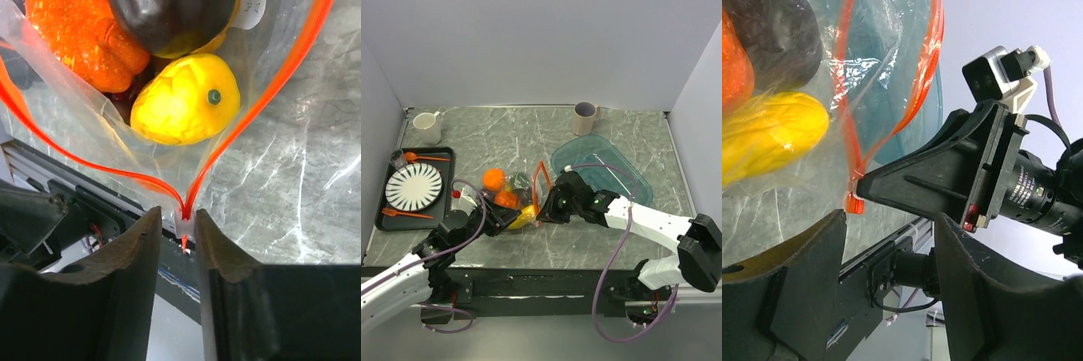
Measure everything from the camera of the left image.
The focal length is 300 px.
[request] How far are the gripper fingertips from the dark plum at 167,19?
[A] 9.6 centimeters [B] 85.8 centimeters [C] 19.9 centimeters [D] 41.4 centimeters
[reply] A
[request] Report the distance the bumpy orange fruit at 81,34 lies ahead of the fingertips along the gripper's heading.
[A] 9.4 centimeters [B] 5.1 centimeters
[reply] A
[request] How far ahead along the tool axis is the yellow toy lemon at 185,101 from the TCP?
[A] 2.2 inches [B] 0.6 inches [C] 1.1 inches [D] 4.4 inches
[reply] A
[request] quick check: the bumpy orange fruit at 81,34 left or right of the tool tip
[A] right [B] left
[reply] B
